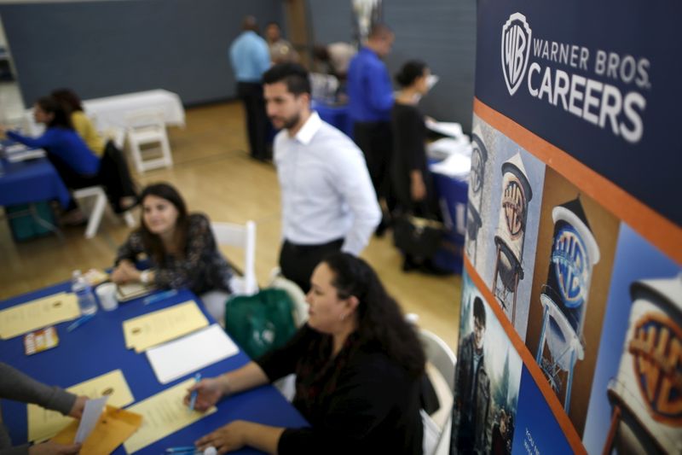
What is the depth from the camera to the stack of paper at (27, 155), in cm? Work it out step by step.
Opposite edges: (6, 159), (44, 151)
True span across the line of sight ~ 37.1 cm
Apparent span = sqrt((44 - 6)**2 + (159 - 151)**2) = 39 px
Focal length ~ 480 px
Depth = focal length * true span / apparent span = 480 * 37.1 / 39 = 456.6 cm
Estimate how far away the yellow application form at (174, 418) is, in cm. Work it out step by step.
Opposite edges: (125, 451), (214, 406)
True span across the line of sight ~ 33.6 cm
Apparent span = sqrt((214 - 125)**2 + (451 - 406)**2) = 100 px
Depth = focal length * true span / apparent span = 480 * 33.6 / 100 = 161.3 cm
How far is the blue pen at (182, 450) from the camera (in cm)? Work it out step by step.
Opposite edges: (165, 450), (196, 450)
True span across the line of sight ~ 9.4 cm
Apparent span = 196 - 165 = 31 px
Depth = focal length * true span / apparent span = 480 * 9.4 / 31 = 145.5 cm
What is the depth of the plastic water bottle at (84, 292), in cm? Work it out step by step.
Opposite edges: (74, 270), (92, 314)
True span across the line of sight ~ 22.0 cm
Apparent span = sqrt((92 - 74)**2 + (314 - 270)**2) = 48 px
Depth = focal length * true span / apparent span = 480 * 22.0 / 48 = 220.0 cm
